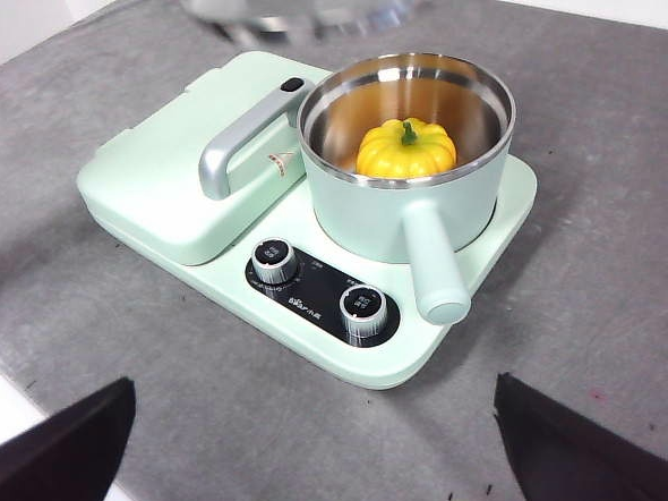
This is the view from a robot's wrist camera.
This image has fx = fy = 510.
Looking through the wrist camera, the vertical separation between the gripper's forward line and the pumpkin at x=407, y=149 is 0.016 metres up.
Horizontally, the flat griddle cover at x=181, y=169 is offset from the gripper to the left.
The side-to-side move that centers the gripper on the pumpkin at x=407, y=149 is 0.072 metres right.
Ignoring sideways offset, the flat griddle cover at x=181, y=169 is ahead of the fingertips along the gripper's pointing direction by 0.344 metres.
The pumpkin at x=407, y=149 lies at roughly 0.399 metres from the camera.
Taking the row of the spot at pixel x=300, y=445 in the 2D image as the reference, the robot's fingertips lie above it.
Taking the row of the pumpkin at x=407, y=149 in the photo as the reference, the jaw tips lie below it.
